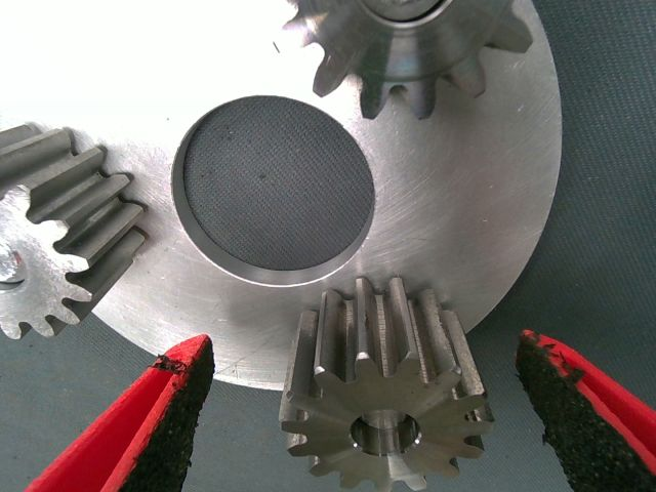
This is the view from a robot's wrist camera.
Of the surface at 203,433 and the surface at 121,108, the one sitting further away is the surface at 203,433.
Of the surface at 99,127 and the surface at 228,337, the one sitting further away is the surface at 228,337.
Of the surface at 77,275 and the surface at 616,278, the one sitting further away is the surface at 616,278.
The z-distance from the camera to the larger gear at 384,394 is 84 millimeters.
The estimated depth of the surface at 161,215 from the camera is 98 millimeters.
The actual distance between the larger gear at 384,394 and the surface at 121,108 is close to 84 millimeters.
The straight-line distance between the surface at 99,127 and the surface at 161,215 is 24 millimeters.
